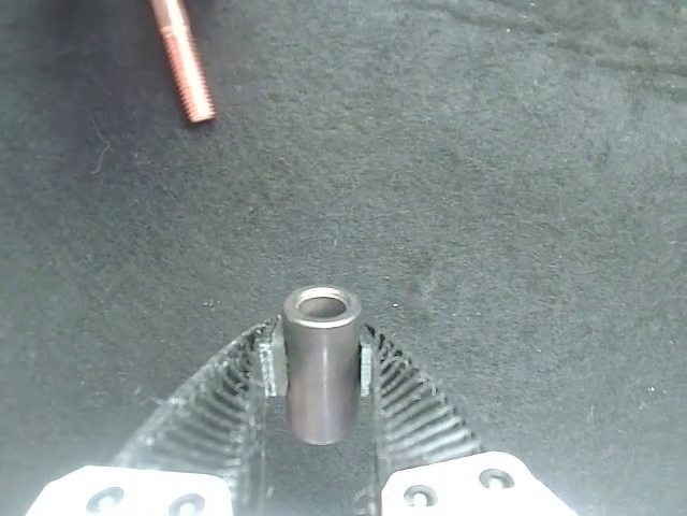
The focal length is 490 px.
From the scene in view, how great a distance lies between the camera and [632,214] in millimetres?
180

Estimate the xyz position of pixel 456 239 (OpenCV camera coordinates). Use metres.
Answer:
(0.044, -0.004, 0.183)

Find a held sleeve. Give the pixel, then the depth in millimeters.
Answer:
(322, 367), 121 millimeters

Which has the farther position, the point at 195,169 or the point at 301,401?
the point at 195,169

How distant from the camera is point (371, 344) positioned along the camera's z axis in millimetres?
122

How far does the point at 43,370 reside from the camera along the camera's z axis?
0.19 m

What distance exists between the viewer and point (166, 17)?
0.549 feet

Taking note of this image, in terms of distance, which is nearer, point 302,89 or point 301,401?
point 301,401

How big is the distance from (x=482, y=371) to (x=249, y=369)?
0.369 feet

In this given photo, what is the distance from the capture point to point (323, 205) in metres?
0.18

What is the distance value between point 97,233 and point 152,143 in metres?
0.04

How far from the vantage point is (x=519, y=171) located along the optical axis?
0.18m

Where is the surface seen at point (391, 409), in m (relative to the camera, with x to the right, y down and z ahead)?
(0.010, 0.031, 0.097)

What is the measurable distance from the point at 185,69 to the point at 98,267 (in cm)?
8.0

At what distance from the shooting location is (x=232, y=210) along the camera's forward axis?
18.2 centimetres

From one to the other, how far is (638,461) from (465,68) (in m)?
0.17

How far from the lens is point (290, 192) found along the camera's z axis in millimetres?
181

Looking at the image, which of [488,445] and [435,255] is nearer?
[488,445]
